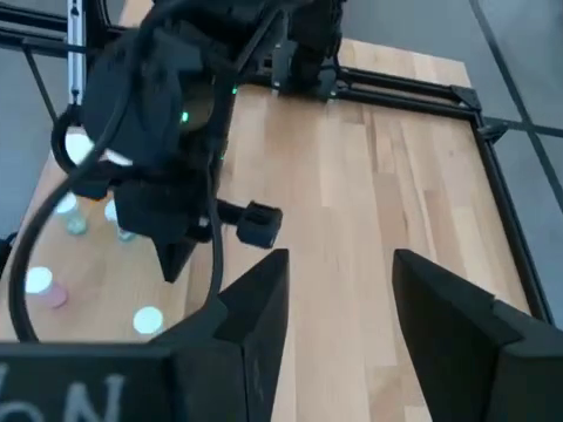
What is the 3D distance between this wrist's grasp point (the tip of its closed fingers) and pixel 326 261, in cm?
45.6

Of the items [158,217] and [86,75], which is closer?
[158,217]

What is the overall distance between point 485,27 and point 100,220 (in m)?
3.159

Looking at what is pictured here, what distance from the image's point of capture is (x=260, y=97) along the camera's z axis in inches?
27.55

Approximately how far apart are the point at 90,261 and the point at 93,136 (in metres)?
0.259

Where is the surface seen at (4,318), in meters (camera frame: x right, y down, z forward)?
(-0.287, 0.111, 0.407)

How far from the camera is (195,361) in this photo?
4.4 centimetres

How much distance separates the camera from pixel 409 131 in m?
0.730

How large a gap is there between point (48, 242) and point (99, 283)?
8.0 centimetres

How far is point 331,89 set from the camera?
714 millimetres

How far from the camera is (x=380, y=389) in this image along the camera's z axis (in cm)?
48.1

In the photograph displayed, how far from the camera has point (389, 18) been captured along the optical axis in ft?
8.277

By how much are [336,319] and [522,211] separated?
1.816 meters

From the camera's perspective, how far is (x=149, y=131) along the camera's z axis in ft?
0.762

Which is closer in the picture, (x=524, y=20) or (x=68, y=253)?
(x=68, y=253)

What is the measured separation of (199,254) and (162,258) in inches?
6.36

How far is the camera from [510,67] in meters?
2.518

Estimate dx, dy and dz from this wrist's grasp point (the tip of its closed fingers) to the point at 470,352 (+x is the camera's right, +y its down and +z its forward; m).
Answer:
(0.017, 0.007, -0.043)

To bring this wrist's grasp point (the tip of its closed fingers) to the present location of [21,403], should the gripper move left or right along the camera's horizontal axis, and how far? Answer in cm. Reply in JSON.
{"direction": "left", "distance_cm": 4.1}

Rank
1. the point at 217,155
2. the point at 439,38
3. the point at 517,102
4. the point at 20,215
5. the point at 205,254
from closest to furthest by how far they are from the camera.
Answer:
1. the point at 217,155
2. the point at 205,254
3. the point at 20,215
4. the point at 517,102
5. the point at 439,38

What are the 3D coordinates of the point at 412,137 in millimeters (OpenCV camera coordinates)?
(254, -142, 721)

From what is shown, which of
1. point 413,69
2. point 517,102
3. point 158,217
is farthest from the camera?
point 517,102

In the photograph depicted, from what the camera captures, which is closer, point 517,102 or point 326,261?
point 326,261

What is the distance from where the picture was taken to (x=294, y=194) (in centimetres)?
60.9

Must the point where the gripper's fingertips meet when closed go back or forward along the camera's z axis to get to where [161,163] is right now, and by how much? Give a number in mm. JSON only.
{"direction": "forward", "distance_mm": 138}

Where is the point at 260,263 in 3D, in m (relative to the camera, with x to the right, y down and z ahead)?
(-0.005, 0.014, 0.100)

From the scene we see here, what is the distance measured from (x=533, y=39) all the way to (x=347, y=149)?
9.959ft
